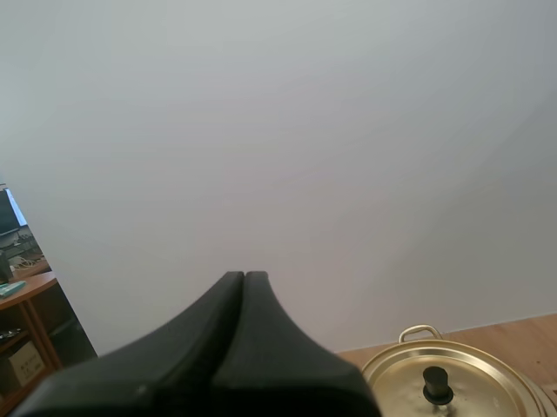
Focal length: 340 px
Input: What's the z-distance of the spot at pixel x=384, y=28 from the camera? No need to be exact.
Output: Around 416 mm.
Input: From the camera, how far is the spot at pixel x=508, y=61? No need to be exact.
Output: Around 419 mm.
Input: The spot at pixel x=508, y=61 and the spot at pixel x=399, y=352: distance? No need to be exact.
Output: Around 385 mm.
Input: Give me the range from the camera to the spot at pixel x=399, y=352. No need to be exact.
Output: Around 400 mm.
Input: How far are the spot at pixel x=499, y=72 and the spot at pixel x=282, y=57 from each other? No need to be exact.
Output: Around 274 mm.
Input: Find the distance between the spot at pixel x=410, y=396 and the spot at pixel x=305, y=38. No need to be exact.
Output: Around 428 mm.
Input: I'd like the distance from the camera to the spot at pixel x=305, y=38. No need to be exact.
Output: Around 424 mm.
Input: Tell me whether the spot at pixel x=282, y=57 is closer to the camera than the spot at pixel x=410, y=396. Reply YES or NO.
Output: NO.
